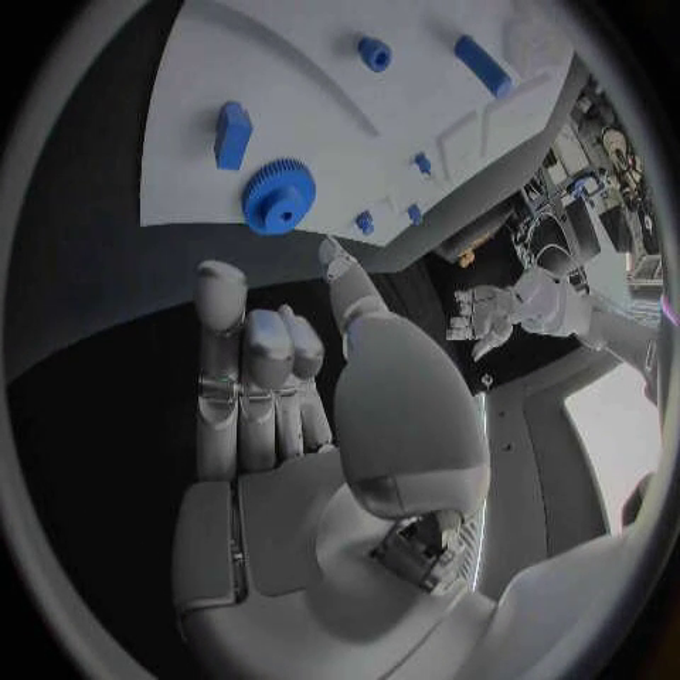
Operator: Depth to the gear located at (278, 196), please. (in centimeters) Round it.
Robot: 12
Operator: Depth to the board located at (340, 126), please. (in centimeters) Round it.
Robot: 10
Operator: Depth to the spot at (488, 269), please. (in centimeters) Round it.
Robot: 211
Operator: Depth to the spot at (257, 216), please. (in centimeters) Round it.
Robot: 13
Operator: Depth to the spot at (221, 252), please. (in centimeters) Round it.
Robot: 17
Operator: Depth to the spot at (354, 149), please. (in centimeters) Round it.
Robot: 13
